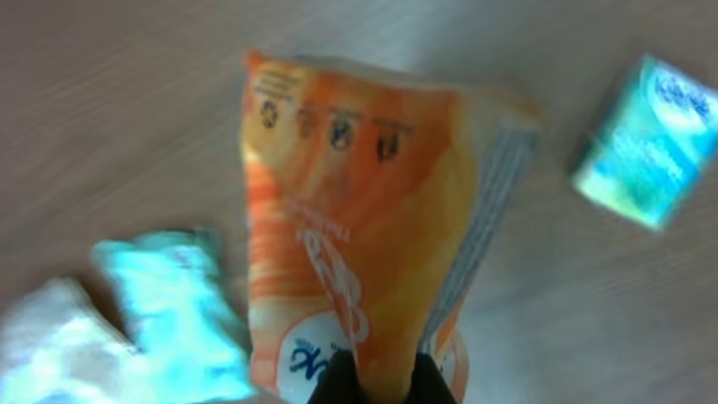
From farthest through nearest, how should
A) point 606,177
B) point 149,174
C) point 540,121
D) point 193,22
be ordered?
point 149,174 > point 193,22 > point 540,121 > point 606,177

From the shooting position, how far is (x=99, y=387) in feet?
1.063

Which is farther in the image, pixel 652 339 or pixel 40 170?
pixel 40 170

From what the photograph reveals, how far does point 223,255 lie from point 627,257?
258mm

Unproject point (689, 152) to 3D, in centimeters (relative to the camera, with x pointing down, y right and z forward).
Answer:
(-2.5, 16.7, 22.8)

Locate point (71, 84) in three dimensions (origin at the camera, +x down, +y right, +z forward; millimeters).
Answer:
(-73, -178, 311)

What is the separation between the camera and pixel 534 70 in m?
0.260

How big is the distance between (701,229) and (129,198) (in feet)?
1.179

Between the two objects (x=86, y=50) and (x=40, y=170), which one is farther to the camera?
(x=40, y=170)

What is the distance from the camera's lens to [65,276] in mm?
354

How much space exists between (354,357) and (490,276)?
22.9 centimetres

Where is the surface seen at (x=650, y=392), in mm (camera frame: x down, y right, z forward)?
(127, 195, 302)

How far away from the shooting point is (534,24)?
0.253 meters

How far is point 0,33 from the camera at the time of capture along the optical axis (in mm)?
309

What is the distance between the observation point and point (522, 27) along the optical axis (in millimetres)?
254

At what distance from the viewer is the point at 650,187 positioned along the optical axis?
9.30 inches

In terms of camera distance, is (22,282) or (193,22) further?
(22,282)

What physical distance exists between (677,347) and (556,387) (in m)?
0.081

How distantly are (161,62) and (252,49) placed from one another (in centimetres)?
5.8

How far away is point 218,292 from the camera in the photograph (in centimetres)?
32.0

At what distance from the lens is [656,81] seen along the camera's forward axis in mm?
225

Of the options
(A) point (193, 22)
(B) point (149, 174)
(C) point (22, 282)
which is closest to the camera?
(A) point (193, 22)

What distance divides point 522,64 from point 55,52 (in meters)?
0.281
